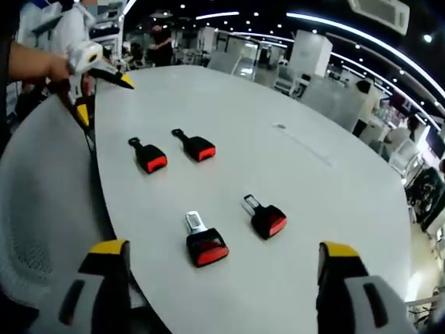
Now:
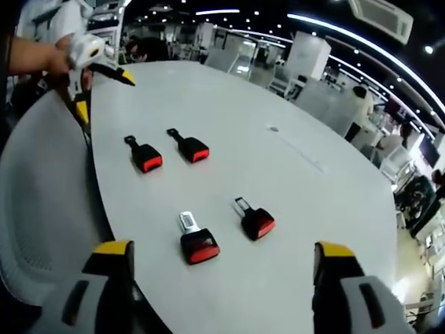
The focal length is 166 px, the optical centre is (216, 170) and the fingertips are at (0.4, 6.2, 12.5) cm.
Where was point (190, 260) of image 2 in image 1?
[197, 262]
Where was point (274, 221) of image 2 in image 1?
[286, 219]
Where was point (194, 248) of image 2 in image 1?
[201, 249]
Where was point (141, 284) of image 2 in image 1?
[144, 289]
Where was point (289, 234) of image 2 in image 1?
[301, 231]
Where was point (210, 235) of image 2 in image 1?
[218, 234]
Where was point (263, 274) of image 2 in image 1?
[276, 274]
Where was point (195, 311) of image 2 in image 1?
[204, 315]
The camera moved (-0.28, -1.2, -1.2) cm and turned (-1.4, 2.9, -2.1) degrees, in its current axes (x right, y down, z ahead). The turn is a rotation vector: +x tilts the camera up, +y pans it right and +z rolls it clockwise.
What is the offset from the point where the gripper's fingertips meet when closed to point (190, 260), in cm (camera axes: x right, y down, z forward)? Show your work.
Match in image 1: (197, 262)
Lens distortion: too large to triangulate
Estimated depth ≈ 21.1 cm
Right of the camera ≈ -3.7 cm
Down from the camera ≈ 12.8 cm
From the fingertips = (right, down, depth) − fingertips = (-3.7, 12.8, 21.1) − (0.4, 6.2, 12.5) = (-4.1, 6.6, 8.6) cm
Between the fingers? no
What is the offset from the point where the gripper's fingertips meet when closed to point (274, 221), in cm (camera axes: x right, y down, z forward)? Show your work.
Match in image 1: (286, 219)
Lens distortion: small
Corrected for the turn = (286, 219) rotated by (1.4, -2.9, 2.1) degrees = (274, 216)
Shift in y = 216 − 221 = -5 px, too small to triangulate
Estimated depth ≈ 27.5 cm
Right of the camera ≈ 10.4 cm
Down from the camera ≈ 9.2 cm
From the fingertips = (right, down, depth) − fingertips = (10.4, 9.2, 27.5) − (0.4, 6.2, 12.5) = (10.0, 3.0, 15.0) cm
Between the fingers? no
